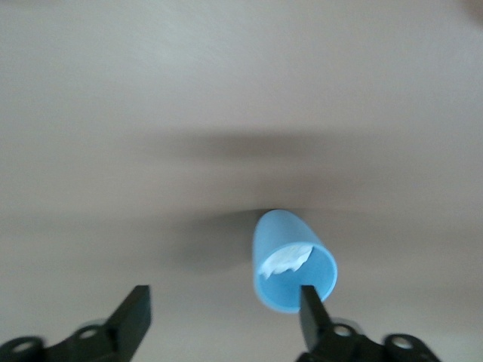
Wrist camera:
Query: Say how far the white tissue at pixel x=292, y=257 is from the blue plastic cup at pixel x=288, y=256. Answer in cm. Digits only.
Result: 0.5
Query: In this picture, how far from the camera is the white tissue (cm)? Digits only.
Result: 32.5
